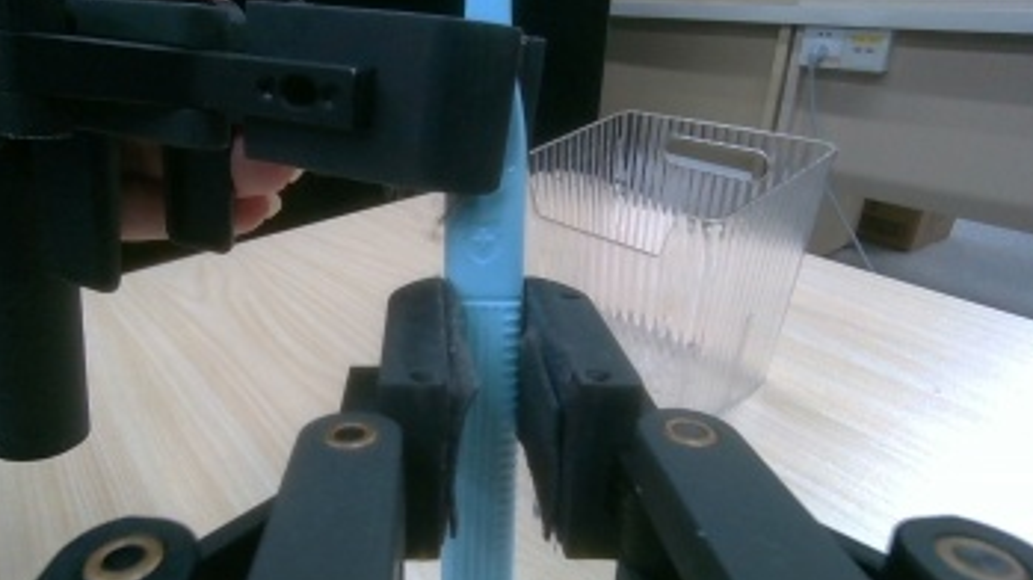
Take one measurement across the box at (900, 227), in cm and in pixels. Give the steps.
Real size ≈ 23.2 cm
Edges: (859, 219), (944, 236)
Size in pixels = √((944 − 859)² + (236 − 219)²) = 87 px
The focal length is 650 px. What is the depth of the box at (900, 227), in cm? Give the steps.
Depth = focal length × real size / size in pixels = 650 × 23.2 / 87 = 173.3 cm
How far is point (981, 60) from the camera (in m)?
1.150
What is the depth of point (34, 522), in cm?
26.0
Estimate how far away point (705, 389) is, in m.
0.276
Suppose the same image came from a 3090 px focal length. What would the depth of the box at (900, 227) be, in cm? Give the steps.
Depth = focal length × real size / size in pixels = 3090 × 23.2 / 87 = 824.0 cm
